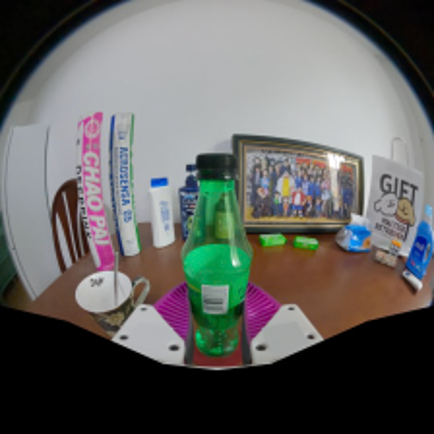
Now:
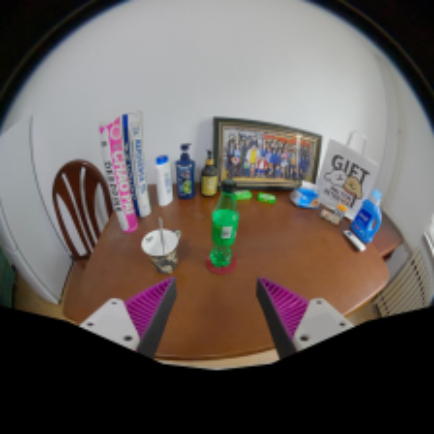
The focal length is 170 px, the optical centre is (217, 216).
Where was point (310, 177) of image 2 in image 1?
[356, 212]
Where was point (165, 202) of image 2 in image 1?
[162, 242]
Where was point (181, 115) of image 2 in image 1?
[193, 136]
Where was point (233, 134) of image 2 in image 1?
[258, 158]
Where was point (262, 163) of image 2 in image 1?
[298, 197]
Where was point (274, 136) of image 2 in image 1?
[310, 160]
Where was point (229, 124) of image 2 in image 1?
[252, 144]
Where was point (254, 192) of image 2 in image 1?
[289, 236]
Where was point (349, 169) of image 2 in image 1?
[399, 189]
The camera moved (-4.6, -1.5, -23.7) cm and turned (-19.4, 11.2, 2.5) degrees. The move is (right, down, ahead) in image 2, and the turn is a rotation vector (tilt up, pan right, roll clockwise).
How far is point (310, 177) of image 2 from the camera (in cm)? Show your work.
Same point in image 1: (356, 212)
Lens distortion: too large to triangulate
Depth by eye ≈ 87.6 cm
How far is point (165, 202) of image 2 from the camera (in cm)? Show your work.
Same point in image 1: (162, 242)
Lens distortion: small
With the camera's turn undone = (162, 242) rotated by (19.4, -11.2, -2.5) degrees = (122, 187)
Shift in x = 122 - 165 = -43 px
Pixels from centre = 122 - 217 = -95 px
Depth = (focal length × move right - pixels from centre × move ahead) / shift = (170 × (-4.6) - (-95) × (-23.7)) / (-43) = (-782 - 2251.5) / (-43) = -3033.5 / (-43) = 70.5 cm
